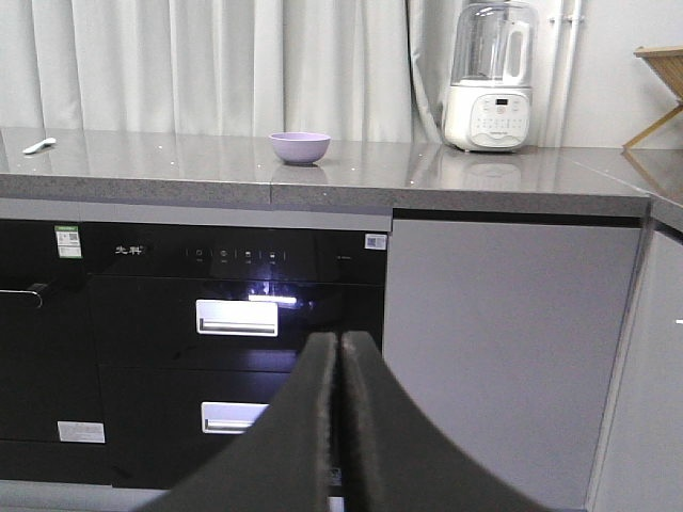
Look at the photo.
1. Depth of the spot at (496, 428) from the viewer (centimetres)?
Approx. 113.1 centimetres.
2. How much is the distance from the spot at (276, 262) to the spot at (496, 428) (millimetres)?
Approx. 586 millimetres.
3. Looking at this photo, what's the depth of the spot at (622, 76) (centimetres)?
Approx. 150.0 centimetres.
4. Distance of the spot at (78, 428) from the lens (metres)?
Approx. 1.166 metres.
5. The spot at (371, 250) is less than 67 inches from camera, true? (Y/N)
Y.
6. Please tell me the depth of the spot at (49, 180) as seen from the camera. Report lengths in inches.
Approx. 38.6 inches.
